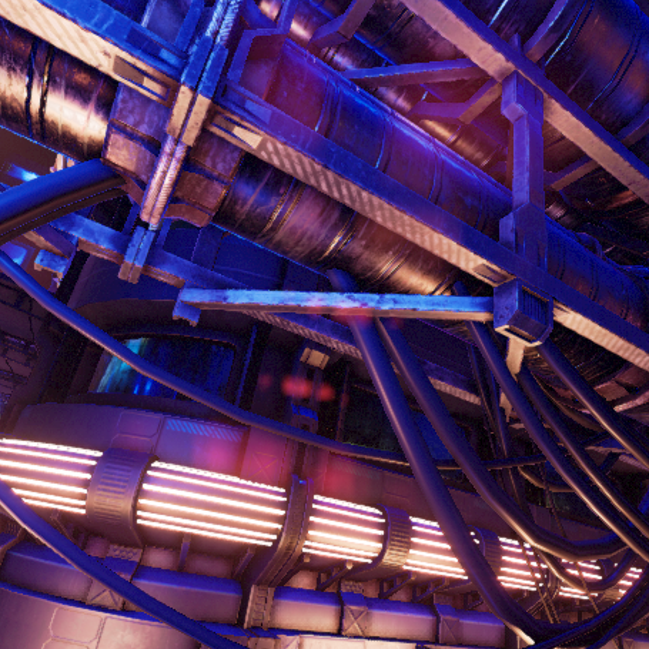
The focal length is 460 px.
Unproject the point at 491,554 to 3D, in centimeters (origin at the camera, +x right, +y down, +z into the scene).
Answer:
(259, 359, 688)

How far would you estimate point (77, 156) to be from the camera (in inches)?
121

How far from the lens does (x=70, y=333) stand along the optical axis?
8.36 m

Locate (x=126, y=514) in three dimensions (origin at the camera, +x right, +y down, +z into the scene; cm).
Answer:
(-226, 217, 504)

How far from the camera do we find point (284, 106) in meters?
3.02

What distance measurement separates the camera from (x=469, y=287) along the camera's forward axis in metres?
3.85

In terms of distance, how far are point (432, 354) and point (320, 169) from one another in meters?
6.36

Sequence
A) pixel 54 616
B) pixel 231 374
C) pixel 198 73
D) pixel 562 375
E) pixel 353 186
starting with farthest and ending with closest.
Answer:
pixel 231 374, pixel 54 616, pixel 562 375, pixel 353 186, pixel 198 73

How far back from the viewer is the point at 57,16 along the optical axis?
2.09 meters

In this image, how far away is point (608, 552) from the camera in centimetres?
466

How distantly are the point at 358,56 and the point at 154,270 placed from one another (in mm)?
3790

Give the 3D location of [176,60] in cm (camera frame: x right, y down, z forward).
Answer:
(-72, -127, 231)

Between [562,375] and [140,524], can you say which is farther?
[140,524]

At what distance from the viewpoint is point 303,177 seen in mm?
2707

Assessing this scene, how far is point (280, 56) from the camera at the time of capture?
9.83 ft

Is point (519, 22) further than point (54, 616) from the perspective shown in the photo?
No

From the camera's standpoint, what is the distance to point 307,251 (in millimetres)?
3590

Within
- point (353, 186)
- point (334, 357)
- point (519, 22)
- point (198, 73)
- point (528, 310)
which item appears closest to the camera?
point (198, 73)

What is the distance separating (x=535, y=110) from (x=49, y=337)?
863cm

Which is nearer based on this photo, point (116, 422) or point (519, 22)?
point (519, 22)

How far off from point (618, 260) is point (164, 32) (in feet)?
26.8

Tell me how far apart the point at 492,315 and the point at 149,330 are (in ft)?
18.6

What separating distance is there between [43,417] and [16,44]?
5475mm
